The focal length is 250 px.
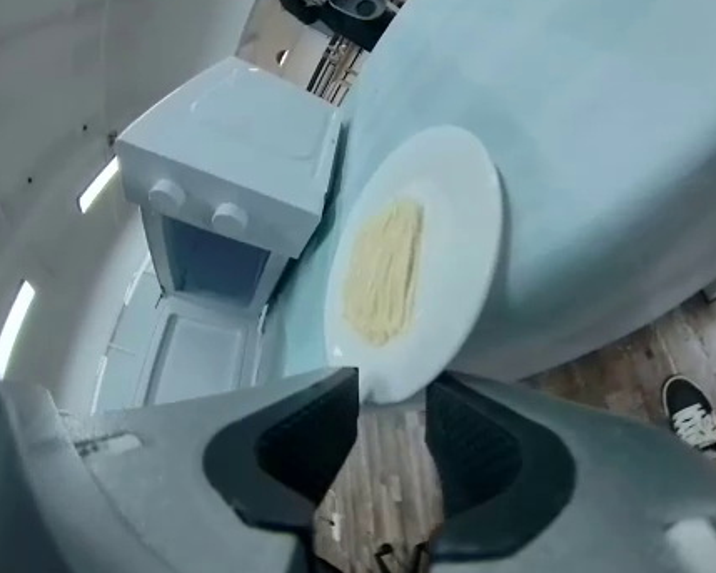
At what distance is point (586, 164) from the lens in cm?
4.9

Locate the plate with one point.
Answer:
(416,253)

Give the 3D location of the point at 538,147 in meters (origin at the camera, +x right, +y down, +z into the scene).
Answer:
(0.062, -0.047, 0.065)

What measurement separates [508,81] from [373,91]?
0.321m

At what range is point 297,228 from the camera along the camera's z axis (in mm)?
276

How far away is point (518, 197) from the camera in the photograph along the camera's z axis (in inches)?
2.82

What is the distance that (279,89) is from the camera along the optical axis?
0.342m

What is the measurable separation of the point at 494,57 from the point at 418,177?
82mm

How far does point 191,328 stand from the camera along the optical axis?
1.700 feet

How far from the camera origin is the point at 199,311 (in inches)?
21.12

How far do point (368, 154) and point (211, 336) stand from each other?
0.513m

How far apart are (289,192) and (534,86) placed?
243 millimetres

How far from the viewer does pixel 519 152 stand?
72 mm

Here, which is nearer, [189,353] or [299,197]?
[299,197]

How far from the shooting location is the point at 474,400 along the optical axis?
0.076 meters

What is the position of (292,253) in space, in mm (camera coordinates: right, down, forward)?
(-83, -41, 314)

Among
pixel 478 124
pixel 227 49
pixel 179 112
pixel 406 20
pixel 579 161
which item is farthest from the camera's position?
pixel 227 49
